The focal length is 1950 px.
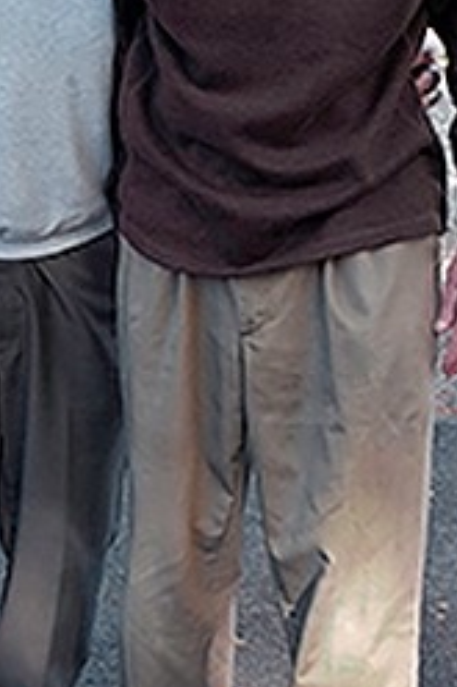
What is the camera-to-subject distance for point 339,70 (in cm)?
252

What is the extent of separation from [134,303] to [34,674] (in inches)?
30.0

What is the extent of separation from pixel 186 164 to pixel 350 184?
228 millimetres

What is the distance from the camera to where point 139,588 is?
2.88 m

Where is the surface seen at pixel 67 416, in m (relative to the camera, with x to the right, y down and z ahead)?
(-0.25, 0.11, 3.02)

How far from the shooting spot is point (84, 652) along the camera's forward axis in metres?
3.23

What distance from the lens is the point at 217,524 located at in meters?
2.85

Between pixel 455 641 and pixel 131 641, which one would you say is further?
pixel 455 641

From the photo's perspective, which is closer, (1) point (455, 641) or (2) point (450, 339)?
(2) point (450, 339)

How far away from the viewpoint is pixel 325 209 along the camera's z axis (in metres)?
2.57

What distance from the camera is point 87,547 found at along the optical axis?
3.14 metres

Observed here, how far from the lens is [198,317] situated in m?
2.71

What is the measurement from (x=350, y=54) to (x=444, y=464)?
8.94 ft

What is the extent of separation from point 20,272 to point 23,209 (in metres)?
0.11

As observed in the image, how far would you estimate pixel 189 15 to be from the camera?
2.56m

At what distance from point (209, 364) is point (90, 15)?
53 cm

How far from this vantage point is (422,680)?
389 cm

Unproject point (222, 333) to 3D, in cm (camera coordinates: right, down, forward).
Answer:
(-1, -1, 270)

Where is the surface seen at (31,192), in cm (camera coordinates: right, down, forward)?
(-29, -22, 283)

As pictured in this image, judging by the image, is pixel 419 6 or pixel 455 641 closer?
pixel 419 6

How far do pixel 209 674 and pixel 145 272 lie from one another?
2.11 ft
